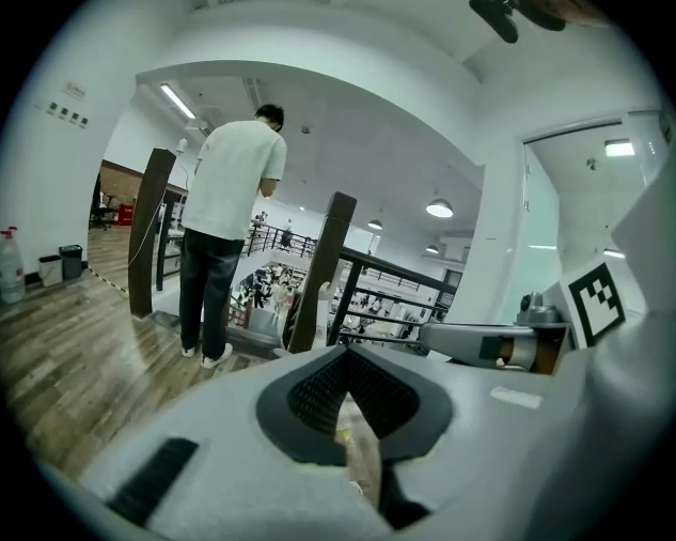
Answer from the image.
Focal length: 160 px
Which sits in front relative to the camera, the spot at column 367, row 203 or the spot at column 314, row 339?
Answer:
The spot at column 314, row 339 sits closer.
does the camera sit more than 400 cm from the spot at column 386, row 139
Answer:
nope
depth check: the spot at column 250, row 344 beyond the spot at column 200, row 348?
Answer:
yep
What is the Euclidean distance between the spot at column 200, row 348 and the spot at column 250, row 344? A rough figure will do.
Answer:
My estimate is 40 cm.
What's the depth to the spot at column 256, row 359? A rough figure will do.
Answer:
That's 107 cm.
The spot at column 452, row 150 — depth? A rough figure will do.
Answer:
Depth: 106 cm.
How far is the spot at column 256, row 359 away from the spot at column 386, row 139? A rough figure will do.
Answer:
Roughly 407 cm.
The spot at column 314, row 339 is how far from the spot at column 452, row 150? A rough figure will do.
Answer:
Around 198 cm, point to point.
